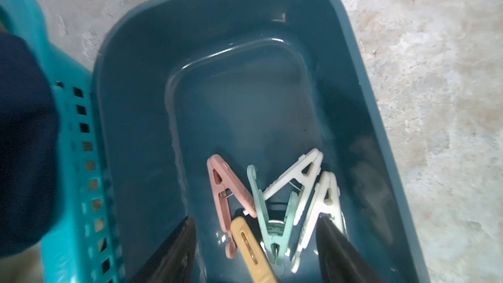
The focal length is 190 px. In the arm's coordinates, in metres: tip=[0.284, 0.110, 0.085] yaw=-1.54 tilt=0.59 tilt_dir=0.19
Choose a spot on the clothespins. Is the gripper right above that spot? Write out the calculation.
Clothespins: at (260, 204)
Spot straight below the gripper: (269, 194)
Offset right in the image ~ -0.006 m
Offset up in the image ~ -0.008 m
Image right, in the arm's axes = (cos(yaw), sin(yaw)) = (cos(-1.54), sin(-1.54)) = (0.031, -1.000)
Image up, in the arm's axes = (-sin(yaw), cos(yaw)) = (1.000, 0.031)
Move = offset right * image right + offset up * image up = -0.006 * (0.031, -1.000) + (-0.008) * (1.000, 0.031) = (-0.008, 0.006) m
Goal = tip + move = (0.284, 0.110) + (-0.008, 0.006) = (0.276, 0.116) m
Distance to move = sqrt((-0.008)**2 + 0.006**2) = 0.010 m
Lined up (within 0.02 m)? 0.010 < 0.02, so yes
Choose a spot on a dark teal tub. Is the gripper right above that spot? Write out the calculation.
Dark teal tub: at (142, 66)
Spot straight below the gripper: (269, 194)
Offset right in the image ~ -0.100 m
Offset up in the image ~ 0.095 m
Image right, in the arm's axes = (cos(yaw), sin(yaw)) = (cos(-1.54), sin(-1.54)) = (0.031, -1.000)
Image up, in the arm's axes = (-sin(yaw), cos(yaw)) = (1.000, 0.031)
Move = offset right * image right + offset up * image up = -0.100 * (0.031, -1.000) + 0.095 * (1.000, 0.031) = (0.092, 0.103) m
Goal = tip + move = (0.284, 0.110) + (0.092, 0.103) = (0.376, 0.213) m
Distance to move = sqrt(0.092**2 + 0.103**2) = 0.138 m
Lined up (within 0.02 m)? 0.138 >= 0.02, so no
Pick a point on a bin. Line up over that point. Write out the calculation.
Bin: at (235, 21)
Spot straight below the gripper: (269, 194)
Offset right in the image ~ -0.027 m
Offset up in the image ~ 0.132 m
Image right, in the arm's axes = (cos(yaw), sin(yaw)) = (cos(-1.54), sin(-1.54)) = (0.031, -1.000)
Image up, in the arm's axes = (-sin(yaw), cos(yaw)) = (1.000, 0.031)
Move = offset right * image right + offset up * image up = -0.027 * (0.031, -1.000) + 0.132 * (1.000, 0.031) = (0.131, 0.031) m
Goal = tip + move = (0.284, 0.110) + (0.131, 0.031) = (0.415, 0.141) m
Distance to move = sqrt(0.131**2 + 0.031**2) = 0.135 m
Lined up already (within 0.02 m)? 0.135 >= 0.02, so no
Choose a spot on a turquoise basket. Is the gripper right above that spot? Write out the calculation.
Turquoise basket: at (73, 184)
Spot straight below the gripper: (269, 194)
Offset right in the image ~ -0.087 m
Offset up in the image ~ 0.020 m
Image right, in the arm's axes = (cos(yaw), sin(yaw)) = (cos(-1.54), sin(-1.54)) = (0.031, -1.000)
Image up, in the arm's axes = (-sin(yaw), cos(yaw)) = (1.000, 0.031)
Move = offset right * image right + offset up * image up = -0.087 * (0.031, -1.000) + 0.020 * (1.000, 0.031) = (0.017, 0.088) m
Goal = tip + move = (0.284, 0.110) + (0.017, 0.088) = (0.301, 0.198) m
Distance to move = sqrt(0.017**2 + 0.088**2) = 0.090 m
Lined up (within 0.02 m)? 0.090 >= 0.02, so no
